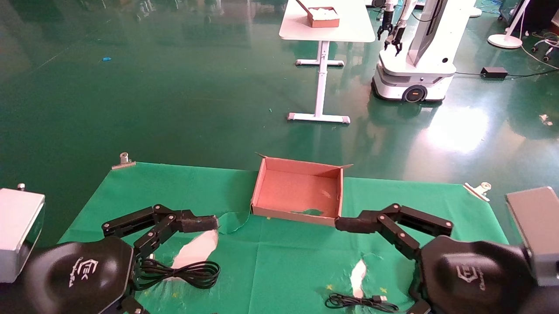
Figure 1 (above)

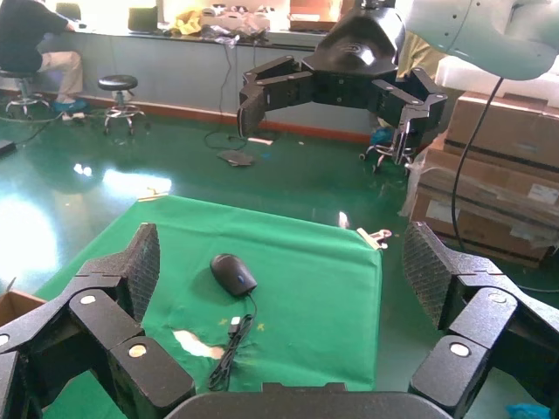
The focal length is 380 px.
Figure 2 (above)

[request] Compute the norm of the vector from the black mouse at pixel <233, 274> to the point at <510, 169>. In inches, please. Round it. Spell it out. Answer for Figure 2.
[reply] Fifty-six inches
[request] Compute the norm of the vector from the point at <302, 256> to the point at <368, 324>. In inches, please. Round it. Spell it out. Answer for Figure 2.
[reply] Eight inches
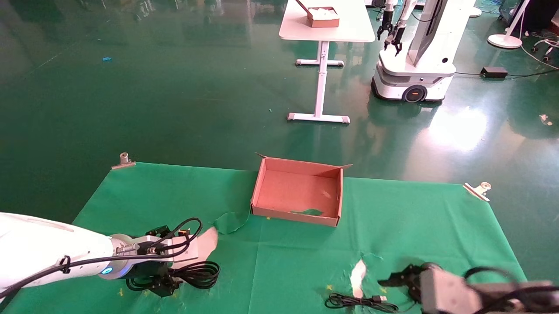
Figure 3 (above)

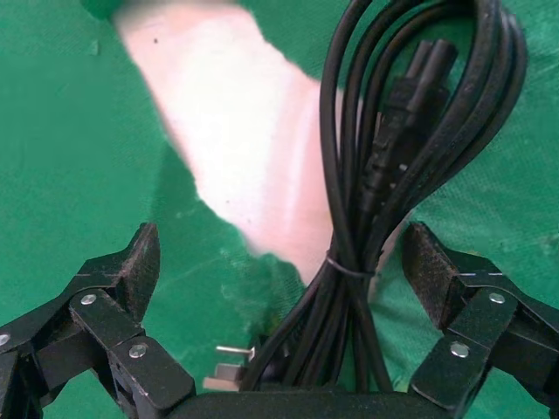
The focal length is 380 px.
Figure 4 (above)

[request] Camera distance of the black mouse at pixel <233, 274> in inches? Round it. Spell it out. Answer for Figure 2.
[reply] Twenty-seven inches
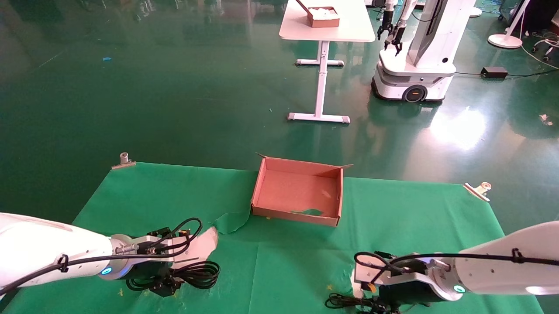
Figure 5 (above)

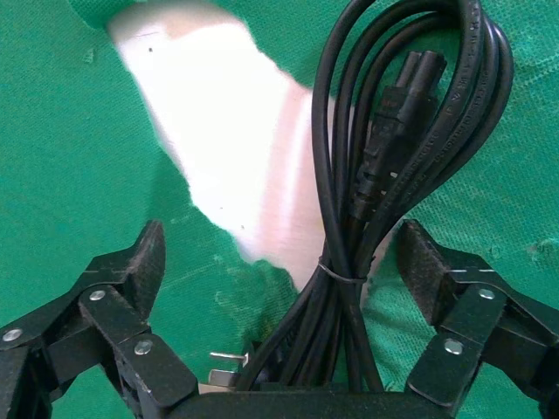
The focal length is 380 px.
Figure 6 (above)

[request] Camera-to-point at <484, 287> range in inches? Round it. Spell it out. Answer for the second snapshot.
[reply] Four inches
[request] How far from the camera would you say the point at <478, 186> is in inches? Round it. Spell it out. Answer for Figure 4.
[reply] Six inches
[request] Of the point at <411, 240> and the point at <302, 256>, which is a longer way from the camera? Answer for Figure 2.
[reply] The point at <302, 256>
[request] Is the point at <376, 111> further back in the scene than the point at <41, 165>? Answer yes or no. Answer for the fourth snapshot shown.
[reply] No
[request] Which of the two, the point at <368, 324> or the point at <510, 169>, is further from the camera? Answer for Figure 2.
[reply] The point at <510, 169>
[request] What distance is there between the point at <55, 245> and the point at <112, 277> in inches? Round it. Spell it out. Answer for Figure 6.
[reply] Five inches
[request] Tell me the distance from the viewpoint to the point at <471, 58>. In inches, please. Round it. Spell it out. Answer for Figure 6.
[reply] Five inches
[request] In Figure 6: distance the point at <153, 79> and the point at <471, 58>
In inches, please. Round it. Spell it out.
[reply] Five inches
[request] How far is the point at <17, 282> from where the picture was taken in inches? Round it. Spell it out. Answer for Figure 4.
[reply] Nine inches
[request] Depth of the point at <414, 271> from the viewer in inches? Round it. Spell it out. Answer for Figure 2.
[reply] Six inches
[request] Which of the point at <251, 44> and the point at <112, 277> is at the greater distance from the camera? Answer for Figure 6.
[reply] The point at <251, 44>
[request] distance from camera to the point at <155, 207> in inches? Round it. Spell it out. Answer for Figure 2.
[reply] Thirty-five inches
